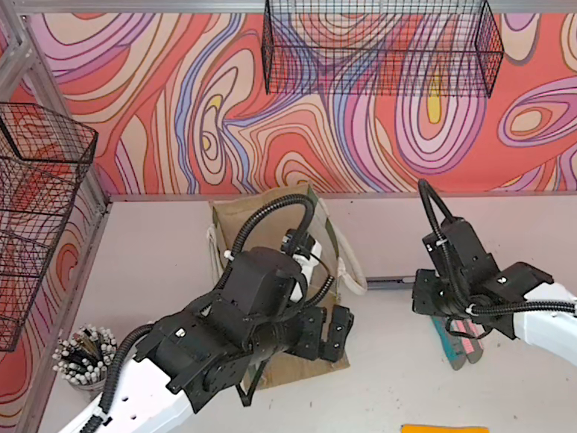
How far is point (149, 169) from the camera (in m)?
1.208
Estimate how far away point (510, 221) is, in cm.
124.4
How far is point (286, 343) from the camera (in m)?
0.615
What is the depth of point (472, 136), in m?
1.153
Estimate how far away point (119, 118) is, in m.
1.108
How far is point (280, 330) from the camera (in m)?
0.604
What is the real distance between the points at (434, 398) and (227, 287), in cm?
51.9
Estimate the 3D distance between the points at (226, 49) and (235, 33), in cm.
3.5
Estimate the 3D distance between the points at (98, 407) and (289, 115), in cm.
77.3
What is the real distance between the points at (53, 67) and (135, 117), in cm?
16.6
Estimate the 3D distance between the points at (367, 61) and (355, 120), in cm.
13.1
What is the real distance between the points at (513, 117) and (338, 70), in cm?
37.5
